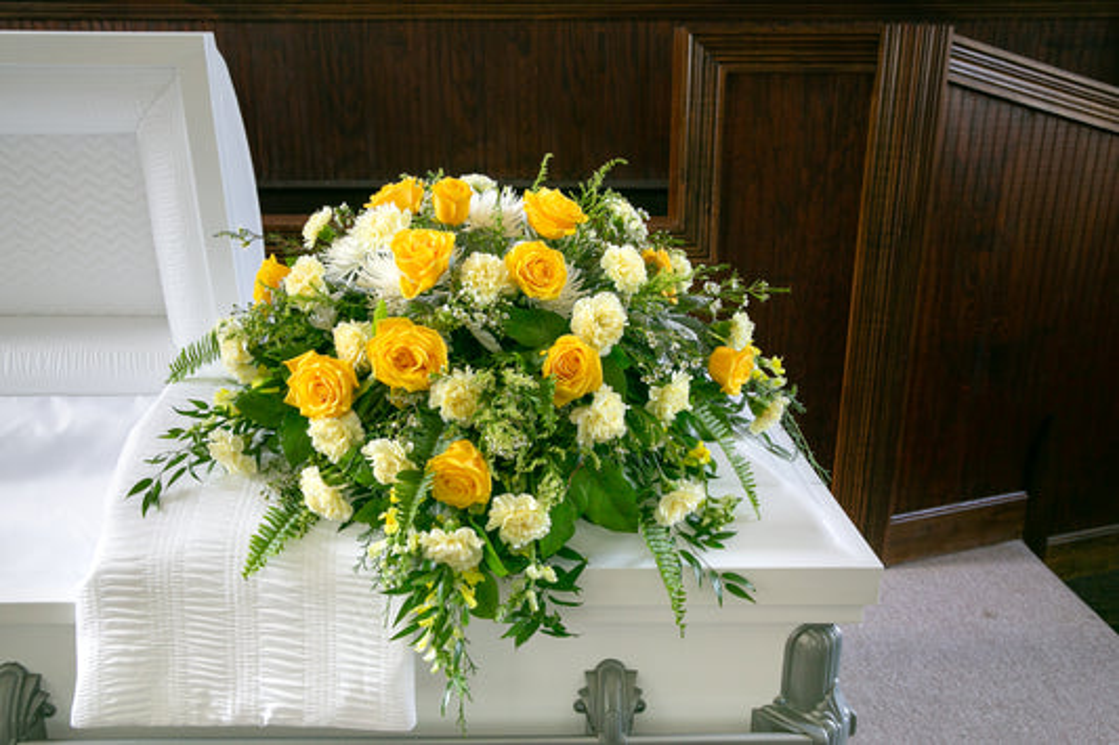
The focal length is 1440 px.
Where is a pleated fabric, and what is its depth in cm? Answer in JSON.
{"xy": [227, 618], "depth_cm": 167.3}
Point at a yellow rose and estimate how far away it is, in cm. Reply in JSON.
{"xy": [406, 353], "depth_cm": 161.3}
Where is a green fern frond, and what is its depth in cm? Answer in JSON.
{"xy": [666, 565], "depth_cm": 162.7}
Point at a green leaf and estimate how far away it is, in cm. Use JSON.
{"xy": [605, 498], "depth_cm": 168.6}
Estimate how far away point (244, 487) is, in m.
1.758
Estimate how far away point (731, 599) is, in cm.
169.3
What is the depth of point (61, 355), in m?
2.297
